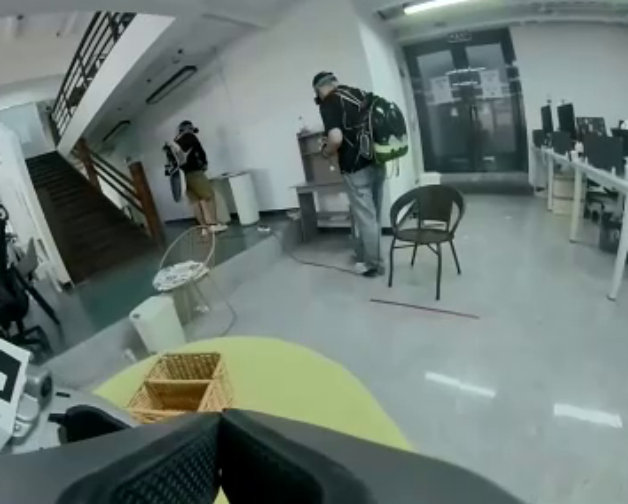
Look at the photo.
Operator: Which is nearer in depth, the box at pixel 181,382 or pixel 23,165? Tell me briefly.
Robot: Going with the box at pixel 181,382.
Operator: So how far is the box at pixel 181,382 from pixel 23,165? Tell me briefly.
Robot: approx 3.61m
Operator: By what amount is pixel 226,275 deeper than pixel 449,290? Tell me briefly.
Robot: I'd say 0.37m.
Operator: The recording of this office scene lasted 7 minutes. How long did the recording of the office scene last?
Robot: The recording lasted 7 minutes.
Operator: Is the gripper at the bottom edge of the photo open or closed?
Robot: The gripper looks closed, with its dark jaws meeting.
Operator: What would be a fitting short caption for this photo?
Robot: Two people with backpacks in an office
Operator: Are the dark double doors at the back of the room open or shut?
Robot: Shut
